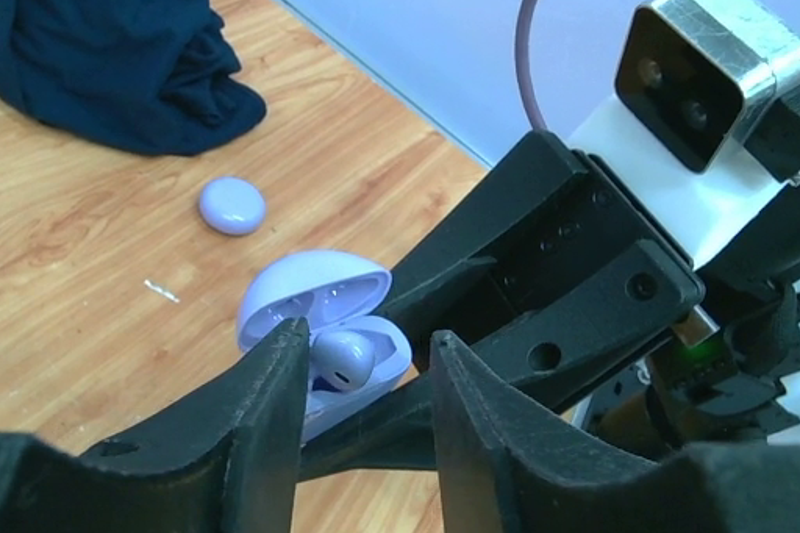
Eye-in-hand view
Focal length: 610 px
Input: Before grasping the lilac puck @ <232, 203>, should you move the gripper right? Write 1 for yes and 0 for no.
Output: 0
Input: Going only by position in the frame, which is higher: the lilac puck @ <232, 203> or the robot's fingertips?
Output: In the frame, the lilac puck @ <232, 203> appears higher than the robot's fingertips.
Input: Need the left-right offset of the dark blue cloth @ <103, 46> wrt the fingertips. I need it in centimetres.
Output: Estimate: 19.5 cm to the left.
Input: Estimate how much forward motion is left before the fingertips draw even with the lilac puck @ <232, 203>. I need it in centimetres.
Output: Approx. 24.0 cm.
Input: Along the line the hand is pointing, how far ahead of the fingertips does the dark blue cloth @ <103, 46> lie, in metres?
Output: Close to 0.310 m.
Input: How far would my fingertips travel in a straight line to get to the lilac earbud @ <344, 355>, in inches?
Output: It's 0.5 in.
